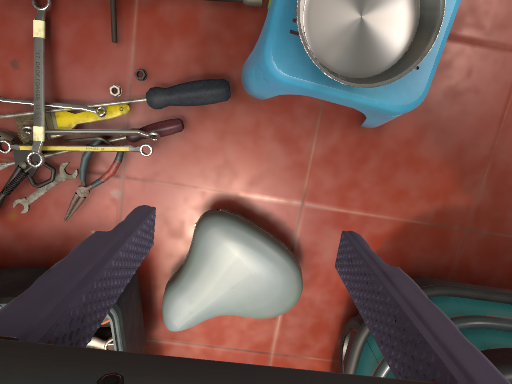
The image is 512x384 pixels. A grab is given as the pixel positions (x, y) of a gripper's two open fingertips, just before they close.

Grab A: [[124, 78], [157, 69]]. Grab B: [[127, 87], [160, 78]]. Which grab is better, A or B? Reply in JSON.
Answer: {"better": "A", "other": "slips"}

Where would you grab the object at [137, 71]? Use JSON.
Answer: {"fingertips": [[138, 87], [143, 61]]}

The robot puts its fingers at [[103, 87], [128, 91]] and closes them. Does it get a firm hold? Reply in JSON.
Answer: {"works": true}

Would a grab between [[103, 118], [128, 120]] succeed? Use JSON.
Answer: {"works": false, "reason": "misses"}

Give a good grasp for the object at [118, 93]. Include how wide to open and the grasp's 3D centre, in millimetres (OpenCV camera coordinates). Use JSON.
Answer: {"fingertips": [[103, 90], [128, 91]], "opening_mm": 39, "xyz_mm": [-216, -156, 539]}

